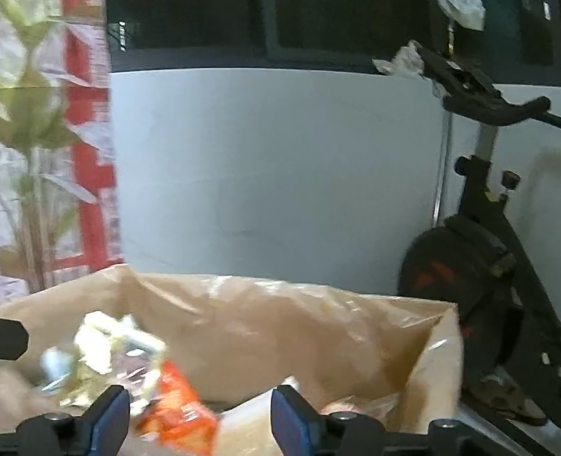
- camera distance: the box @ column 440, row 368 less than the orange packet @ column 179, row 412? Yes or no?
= Yes.
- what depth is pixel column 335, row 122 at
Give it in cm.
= 141
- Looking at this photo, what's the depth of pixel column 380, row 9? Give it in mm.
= 1555
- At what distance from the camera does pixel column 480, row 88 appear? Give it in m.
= 1.19
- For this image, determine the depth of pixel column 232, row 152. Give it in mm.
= 1273
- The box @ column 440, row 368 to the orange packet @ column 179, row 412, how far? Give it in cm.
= 16
